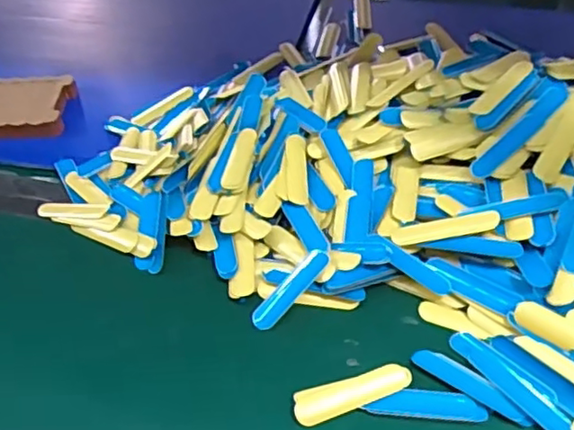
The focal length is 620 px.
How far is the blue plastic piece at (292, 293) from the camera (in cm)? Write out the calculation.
Endpoints: (326, 252), (255, 328)
Real size ~ 6.3 cm
Size in pixels = sqrt((326 - 255)**2 + (328 - 252)**2) = 104 px
Depth = focal length * real size / size in pixels = 620 * 6.3 / 104 = 37.6 cm
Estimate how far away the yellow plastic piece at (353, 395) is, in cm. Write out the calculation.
Endpoints: (293, 412), (411, 373)
Real size ~ 6.7 cm
Size in pixels = sqrt((411 - 293)**2 + (412 - 373)**2) = 124 px
Depth = focal length * real size / size in pixels = 620 * 6.7 / 124 = 33.5 cm
